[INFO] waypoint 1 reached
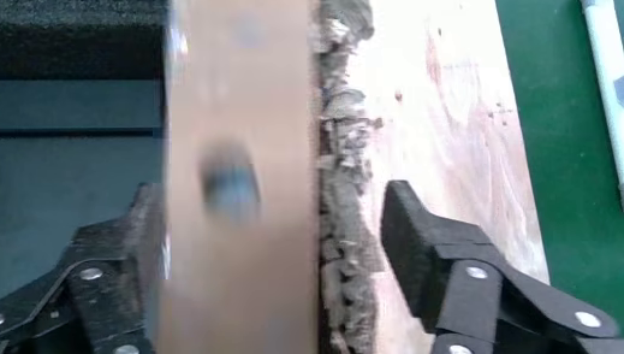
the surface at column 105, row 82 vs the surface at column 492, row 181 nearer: The surface at column 105, row 82
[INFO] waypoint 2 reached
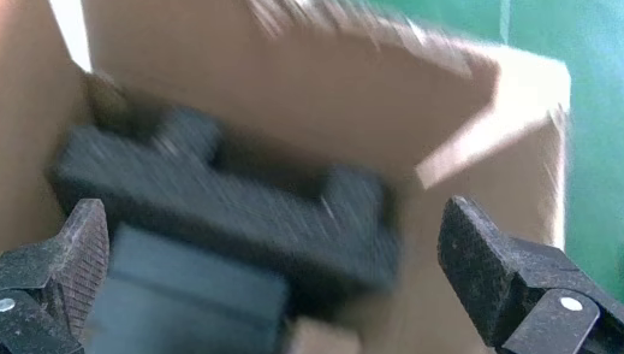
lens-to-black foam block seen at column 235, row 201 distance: 392 millimetres
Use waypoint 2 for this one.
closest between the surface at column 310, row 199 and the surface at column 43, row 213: The surface at column 43, row 213
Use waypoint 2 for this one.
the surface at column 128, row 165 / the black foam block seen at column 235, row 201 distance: 85 millimetres
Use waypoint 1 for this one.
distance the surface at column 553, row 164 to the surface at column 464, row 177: 276 millimetres
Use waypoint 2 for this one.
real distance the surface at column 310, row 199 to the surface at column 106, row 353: 226 millimetres
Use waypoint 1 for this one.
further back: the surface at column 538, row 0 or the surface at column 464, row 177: The surface at column 538, row 0
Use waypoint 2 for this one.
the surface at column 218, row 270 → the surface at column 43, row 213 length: 153 millimetres
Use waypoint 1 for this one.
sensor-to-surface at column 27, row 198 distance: 391 millimetres
